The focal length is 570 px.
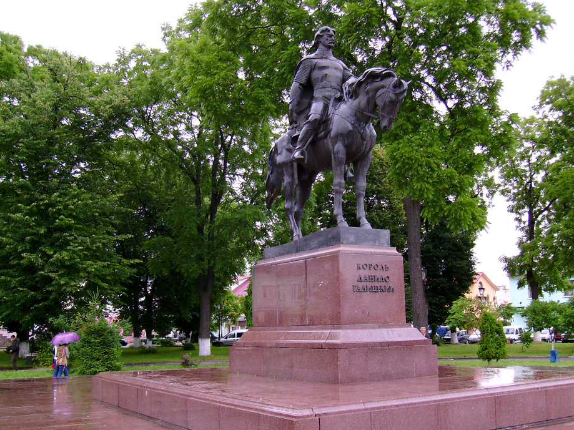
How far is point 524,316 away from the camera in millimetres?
31184

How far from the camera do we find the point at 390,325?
9292 mm

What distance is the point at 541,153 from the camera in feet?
136

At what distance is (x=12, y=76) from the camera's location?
33212mm

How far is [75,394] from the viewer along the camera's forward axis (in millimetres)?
12844

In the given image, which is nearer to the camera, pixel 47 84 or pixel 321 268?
pixel 321 268

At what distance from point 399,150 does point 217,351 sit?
24.6 m

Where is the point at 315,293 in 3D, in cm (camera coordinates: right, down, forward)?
(48, 134, 963)

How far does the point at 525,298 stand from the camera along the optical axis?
72.6m

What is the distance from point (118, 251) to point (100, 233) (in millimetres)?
9176

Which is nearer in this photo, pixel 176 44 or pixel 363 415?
pixel 363 415

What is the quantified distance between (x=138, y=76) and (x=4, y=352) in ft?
91.8

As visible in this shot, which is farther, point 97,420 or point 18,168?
point 18,168

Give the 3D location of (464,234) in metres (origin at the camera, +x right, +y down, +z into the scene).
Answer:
(13.81, 1.51, 43.88)

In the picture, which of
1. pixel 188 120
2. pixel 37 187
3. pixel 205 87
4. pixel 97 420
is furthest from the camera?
pixel 188 120

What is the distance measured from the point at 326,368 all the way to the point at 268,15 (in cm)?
1750

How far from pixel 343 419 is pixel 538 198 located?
4026cm

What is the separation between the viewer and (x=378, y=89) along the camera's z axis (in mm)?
9887

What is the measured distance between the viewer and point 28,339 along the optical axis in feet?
106

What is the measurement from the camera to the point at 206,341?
32640 millimetres

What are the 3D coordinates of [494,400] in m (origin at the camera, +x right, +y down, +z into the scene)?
(2.46, 2.21, 6.65)

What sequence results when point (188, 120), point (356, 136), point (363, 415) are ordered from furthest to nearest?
point (188, 120) → point (356, 136) → point (363, 415)

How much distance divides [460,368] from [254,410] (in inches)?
233
